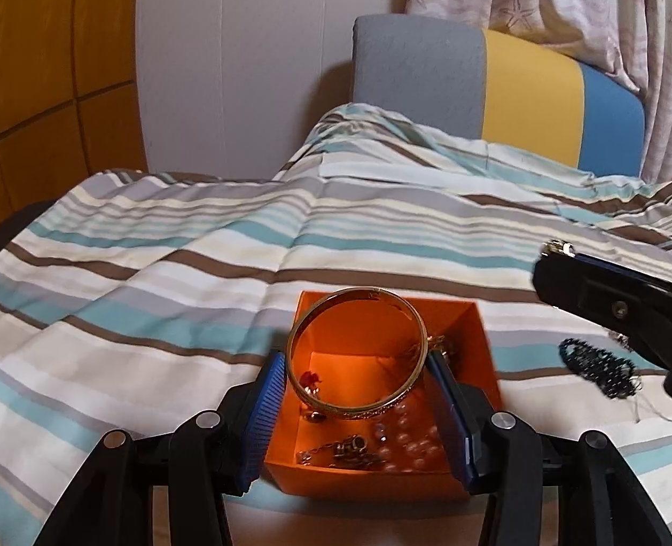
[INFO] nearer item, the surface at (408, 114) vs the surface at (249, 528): surface at (249, 528)
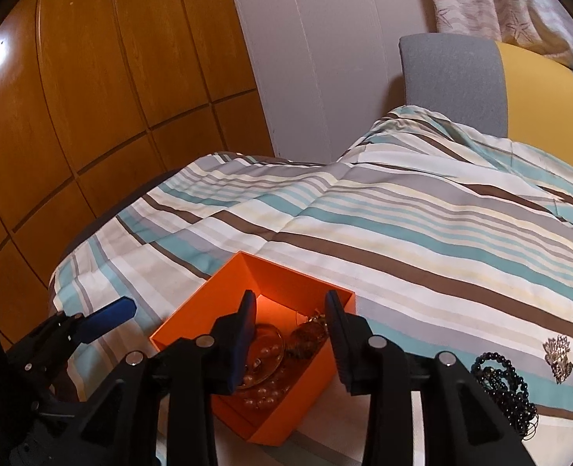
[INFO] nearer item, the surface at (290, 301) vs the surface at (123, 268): surface at (290, 301)
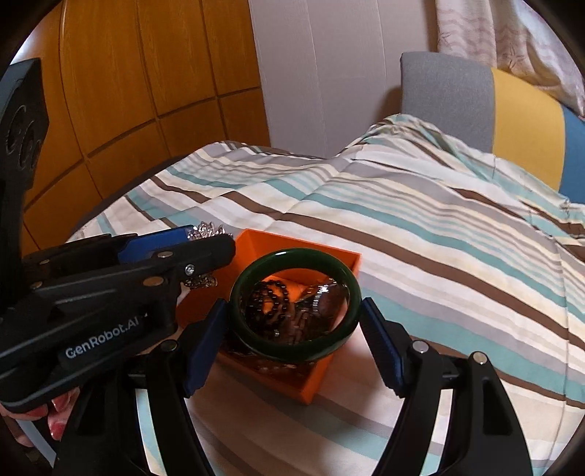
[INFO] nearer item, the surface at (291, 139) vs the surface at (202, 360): surface at (202, 360)
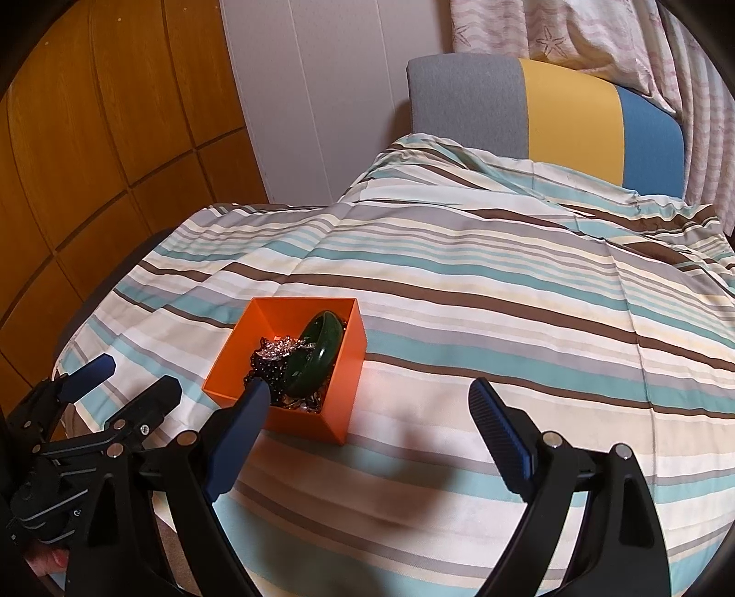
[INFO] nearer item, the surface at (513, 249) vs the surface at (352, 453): surface at (352, 453)
